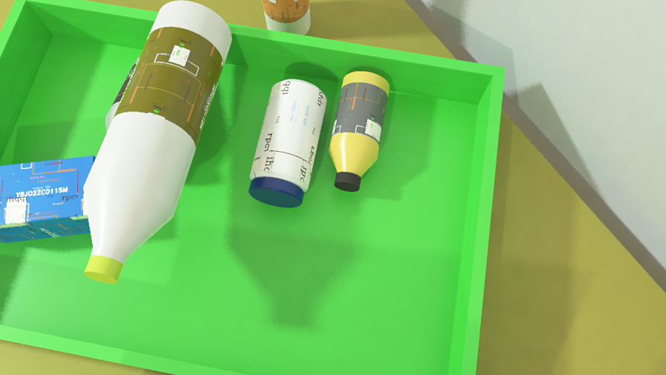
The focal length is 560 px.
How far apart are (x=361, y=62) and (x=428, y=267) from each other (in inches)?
10.11

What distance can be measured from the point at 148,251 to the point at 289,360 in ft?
0.681

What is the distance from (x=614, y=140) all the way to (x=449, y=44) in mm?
286

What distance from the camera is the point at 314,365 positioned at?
0.609 metres

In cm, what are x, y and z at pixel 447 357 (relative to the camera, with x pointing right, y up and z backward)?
(12.6, -18.6, -61.2)

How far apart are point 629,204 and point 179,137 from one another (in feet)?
1.726

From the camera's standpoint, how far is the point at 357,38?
755mm

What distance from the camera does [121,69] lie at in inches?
28.96

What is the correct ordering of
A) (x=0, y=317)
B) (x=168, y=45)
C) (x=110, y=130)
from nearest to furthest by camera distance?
1. (x=110, y=130)
2. (x=168, y=45)
3. (x=0, y=317)

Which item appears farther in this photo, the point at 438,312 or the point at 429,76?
the point at 429,76

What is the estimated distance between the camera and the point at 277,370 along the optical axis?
1.993 feet

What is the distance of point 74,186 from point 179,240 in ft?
0.423

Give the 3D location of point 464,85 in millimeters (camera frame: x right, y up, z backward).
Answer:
(161, 125, -680)

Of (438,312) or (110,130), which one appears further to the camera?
(438,312)

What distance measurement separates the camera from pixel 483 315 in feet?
2.068

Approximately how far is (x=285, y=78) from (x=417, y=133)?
0.186 m

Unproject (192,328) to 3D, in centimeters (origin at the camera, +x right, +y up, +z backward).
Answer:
(-15.7, -15.7, -62.3)

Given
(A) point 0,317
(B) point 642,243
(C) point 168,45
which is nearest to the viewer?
(C) point 168,45

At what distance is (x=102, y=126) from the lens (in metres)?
0.708

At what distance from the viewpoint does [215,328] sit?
62.3 centimetres

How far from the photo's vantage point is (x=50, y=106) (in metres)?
0.718

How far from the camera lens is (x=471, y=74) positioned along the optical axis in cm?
65.6

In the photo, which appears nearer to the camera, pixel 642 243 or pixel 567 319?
pixel 567 319
